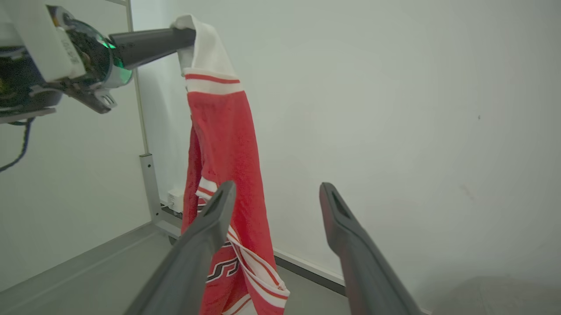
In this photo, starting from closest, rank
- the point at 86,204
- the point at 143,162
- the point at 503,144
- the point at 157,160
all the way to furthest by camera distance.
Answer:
the point at 503,144 < the point at 86,204 < the point at 143,162 < the point at 157,160

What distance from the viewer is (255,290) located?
0.778 ft

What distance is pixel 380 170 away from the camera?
546mm

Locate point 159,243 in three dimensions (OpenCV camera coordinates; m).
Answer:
(-0.520, 0.300, 0.913)

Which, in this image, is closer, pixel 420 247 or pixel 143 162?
pixel 420 247

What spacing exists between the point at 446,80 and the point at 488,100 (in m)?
0.09

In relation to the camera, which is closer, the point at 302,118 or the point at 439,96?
the point at 439,96

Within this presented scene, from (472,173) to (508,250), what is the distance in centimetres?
19.7

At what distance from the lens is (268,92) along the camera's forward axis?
0.65m

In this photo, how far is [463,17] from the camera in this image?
38.5 centimetres

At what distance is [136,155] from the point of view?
2.685ft

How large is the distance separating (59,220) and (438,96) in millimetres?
1096

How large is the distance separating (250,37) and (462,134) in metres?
0.61

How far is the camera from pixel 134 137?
796mm

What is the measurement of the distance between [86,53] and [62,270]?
0.89 metres

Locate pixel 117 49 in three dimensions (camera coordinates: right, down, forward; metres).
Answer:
(-0.125, -0.097, 0.160)

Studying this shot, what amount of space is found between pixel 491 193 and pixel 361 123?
0.32 m

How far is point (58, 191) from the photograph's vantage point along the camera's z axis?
627mm

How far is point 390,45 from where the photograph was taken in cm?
46.1

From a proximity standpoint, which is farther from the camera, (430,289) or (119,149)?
(119,149)

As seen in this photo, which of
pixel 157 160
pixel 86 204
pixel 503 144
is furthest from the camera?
pixel 157 160

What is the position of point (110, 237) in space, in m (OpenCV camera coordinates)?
(-0.641, 0.239, 0.790)

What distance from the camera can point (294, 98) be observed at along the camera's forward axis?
612 mm
